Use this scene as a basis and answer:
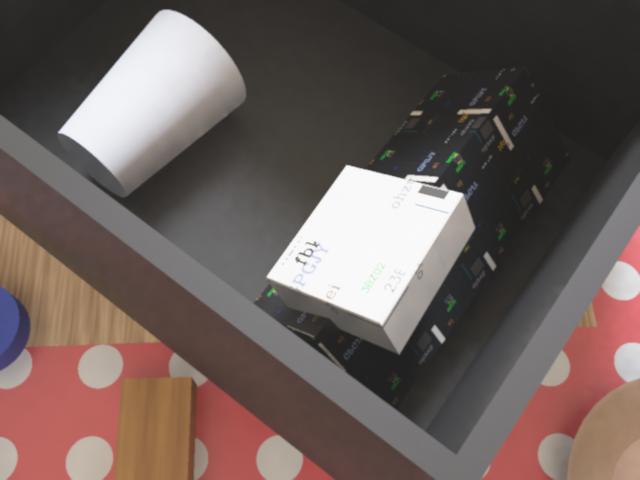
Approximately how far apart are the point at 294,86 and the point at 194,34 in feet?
0.33

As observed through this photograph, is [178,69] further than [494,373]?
Yes

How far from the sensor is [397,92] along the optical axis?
20.22 inches

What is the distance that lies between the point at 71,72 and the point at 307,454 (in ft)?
1.07

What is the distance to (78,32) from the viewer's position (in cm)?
53.0

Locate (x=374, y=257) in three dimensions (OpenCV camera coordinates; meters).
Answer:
(0.026, 0.008, 0.329)

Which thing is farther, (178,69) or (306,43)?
(306,43)

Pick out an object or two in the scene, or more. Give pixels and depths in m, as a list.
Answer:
- box (374, 255): 0.330 m

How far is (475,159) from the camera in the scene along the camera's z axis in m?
0.39

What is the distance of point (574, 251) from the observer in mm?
275

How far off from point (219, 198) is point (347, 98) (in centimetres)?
12.2

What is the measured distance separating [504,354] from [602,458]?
0.19 m

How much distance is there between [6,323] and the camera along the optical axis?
0.42 m

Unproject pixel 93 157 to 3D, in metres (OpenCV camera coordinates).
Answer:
(-0.137, -0.050, 0.418)

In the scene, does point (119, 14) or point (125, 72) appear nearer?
point (125, 72)

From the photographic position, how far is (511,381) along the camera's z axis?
0.21m

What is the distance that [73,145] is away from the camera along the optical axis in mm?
428

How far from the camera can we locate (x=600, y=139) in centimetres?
48.2
